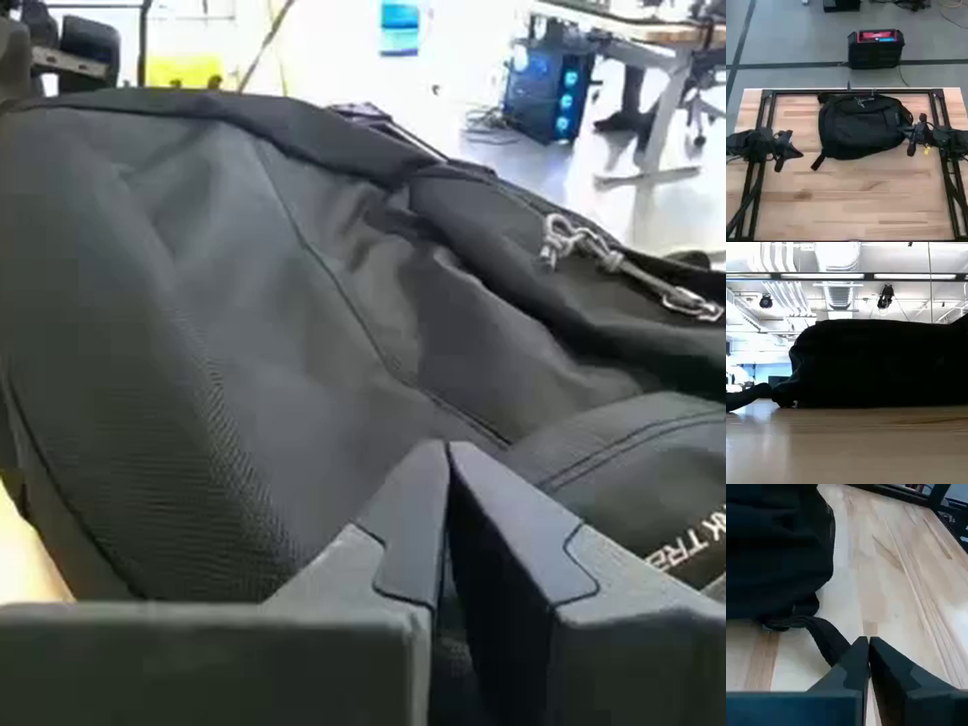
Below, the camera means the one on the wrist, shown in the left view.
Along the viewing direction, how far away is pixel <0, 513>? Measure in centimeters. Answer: 29.9 centimeters
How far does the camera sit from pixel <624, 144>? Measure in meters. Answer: 3.784 meters
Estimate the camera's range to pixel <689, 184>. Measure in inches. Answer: 129.3 inches
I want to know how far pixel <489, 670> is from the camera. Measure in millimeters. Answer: 78 millimeters
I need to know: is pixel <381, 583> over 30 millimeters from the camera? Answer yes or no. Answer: yes
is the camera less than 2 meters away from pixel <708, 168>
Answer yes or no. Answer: no
